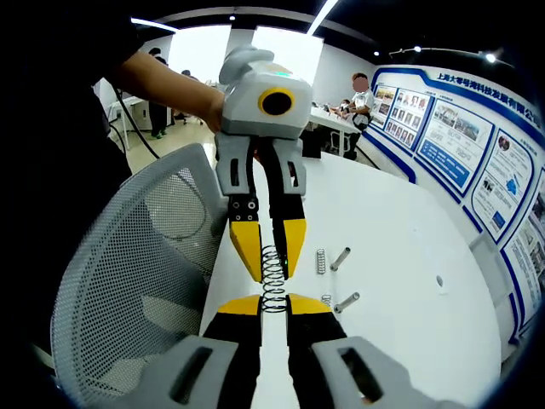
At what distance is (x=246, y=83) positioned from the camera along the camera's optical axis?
0.10 m

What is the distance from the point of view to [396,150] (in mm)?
2657

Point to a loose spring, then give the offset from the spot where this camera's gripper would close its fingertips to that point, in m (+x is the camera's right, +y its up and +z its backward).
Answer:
[320, 260], offset (0.081, -0.031, -0.199)

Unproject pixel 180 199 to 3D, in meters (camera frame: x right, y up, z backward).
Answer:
(-0.159, 0.019, -0.273)

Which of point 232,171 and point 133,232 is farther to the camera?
point 133,232

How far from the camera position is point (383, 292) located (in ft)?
0.96

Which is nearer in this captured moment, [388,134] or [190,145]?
[190,145]

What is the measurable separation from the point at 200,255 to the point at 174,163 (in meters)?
0.17

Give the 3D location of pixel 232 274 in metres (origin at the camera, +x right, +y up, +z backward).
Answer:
(-0.069, -0.103, -0.274)

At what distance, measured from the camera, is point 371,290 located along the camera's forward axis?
0.29 metres

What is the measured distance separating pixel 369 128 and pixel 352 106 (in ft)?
5.72

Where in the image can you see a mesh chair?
[145, 247]

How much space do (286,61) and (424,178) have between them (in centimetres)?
391.0

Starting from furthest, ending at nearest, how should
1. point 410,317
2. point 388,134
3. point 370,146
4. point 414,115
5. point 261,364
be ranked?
point 370,146
point 388,134
point 414,115
point 410,317
point 261,364

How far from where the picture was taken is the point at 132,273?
0.17m

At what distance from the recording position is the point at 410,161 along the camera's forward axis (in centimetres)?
228.8

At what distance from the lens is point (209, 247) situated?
0.33 metres

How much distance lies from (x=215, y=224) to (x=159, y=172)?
0.17 metres

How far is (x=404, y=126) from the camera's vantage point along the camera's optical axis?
238.7 centimetres
